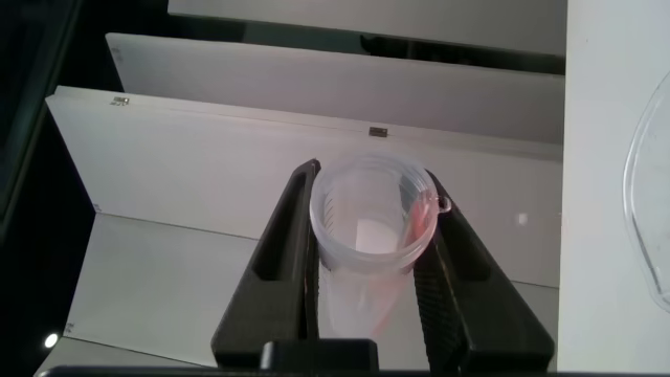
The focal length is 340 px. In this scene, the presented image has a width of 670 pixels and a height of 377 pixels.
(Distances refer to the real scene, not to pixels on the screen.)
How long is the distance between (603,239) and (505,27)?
4.312 feet

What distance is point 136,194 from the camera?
39.91 inches

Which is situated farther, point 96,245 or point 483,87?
point 96,245

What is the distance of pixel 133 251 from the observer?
1.06m

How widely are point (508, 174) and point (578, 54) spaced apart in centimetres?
54.8

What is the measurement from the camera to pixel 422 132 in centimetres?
81.6

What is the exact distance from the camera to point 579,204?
274 millimetres

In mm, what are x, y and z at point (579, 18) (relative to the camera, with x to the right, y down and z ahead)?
(233, -158, 312)

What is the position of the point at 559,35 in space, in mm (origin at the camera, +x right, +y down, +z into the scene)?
(871, -576, 1267)

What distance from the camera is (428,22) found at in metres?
1.31

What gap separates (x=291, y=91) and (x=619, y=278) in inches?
36.67

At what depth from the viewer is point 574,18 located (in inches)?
12.60

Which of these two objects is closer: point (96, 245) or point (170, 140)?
point (170, 140)

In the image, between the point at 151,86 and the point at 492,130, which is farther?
the point at 151,86

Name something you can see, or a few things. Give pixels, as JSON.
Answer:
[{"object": "tube", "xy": [356, 262]}]

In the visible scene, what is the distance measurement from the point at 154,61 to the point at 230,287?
738 mm

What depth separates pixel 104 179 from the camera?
1.00m

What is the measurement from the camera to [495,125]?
98.2 centimetres
